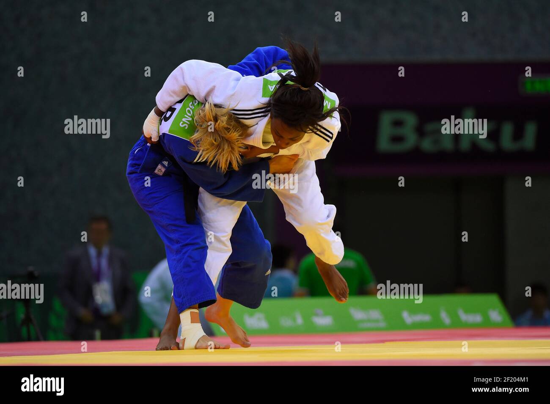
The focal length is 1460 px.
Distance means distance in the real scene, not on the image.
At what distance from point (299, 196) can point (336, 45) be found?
12.5 meters

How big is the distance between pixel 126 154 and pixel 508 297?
5.27 metres

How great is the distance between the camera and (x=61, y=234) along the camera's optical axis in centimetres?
1839

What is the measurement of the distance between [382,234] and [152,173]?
45.0 ft

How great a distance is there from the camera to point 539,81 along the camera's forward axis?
18.1 meters

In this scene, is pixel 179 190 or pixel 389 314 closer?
pixel 179 190

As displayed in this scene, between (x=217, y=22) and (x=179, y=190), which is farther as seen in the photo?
(x=217, y=22)

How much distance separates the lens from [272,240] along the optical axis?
18.7 m

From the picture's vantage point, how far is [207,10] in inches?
736

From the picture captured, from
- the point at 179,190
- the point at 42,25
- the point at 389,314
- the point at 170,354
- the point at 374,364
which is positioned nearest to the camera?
the point at 374,364

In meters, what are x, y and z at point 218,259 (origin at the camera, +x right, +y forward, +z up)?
(-0.24, 6.25, -0.25)

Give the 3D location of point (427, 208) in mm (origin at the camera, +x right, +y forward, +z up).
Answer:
(2077, 19844, -86)

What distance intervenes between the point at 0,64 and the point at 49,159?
1365 mm

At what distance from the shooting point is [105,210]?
1853cm

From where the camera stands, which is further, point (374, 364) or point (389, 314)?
point (389, 314)

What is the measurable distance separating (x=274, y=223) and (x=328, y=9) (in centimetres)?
290

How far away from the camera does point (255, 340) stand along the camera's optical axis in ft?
27.9

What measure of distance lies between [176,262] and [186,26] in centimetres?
1303

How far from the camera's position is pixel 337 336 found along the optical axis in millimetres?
9828

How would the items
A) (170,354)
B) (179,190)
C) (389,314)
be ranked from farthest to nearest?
1. (389,314)
2. (179,190)
3. (170,354)

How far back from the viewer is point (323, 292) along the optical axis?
13484mm

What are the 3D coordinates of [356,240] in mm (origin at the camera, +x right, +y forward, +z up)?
(1106, 19953, -526)

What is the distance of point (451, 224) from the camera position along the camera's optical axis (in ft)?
65.1
